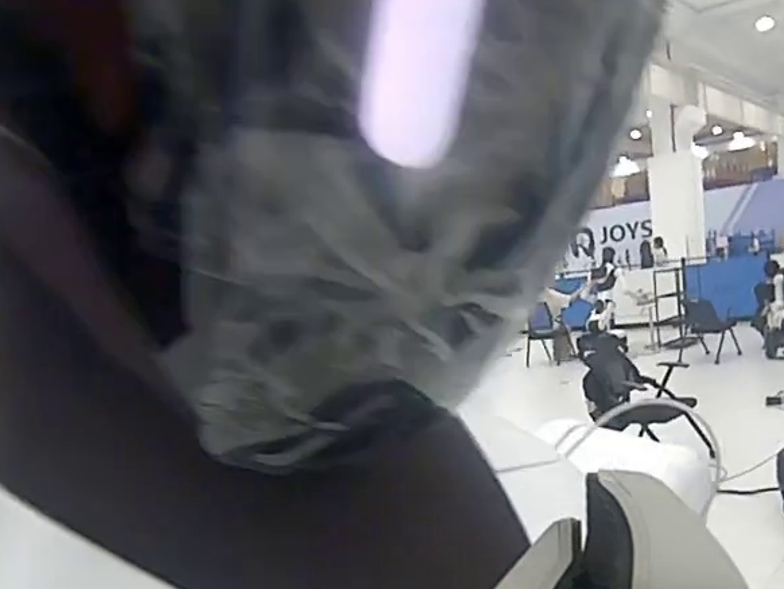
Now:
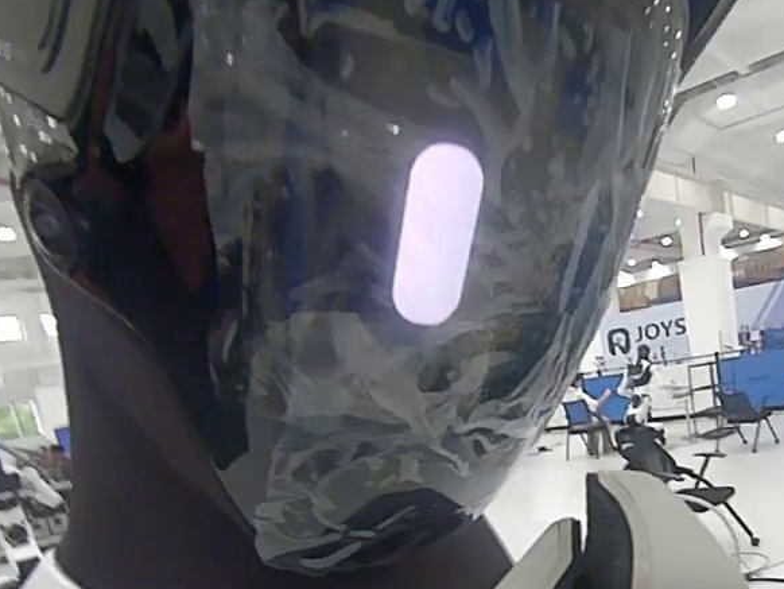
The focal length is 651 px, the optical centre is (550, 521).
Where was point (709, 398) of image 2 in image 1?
[673, 306]
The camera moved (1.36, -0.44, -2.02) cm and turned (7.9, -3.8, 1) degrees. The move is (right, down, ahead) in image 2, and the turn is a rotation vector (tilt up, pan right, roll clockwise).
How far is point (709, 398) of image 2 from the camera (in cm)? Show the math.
Same point in image 1: (673, 306)
Lens distortion: small
Corrected for the turn = (673, 306) rotated by (-7.9, 3.8, -1) degrees = (710, 397)
Disparity in x = 710 - 709 = 1 px, too small to triangulate
Estimated depth ≈ 527.7 cm
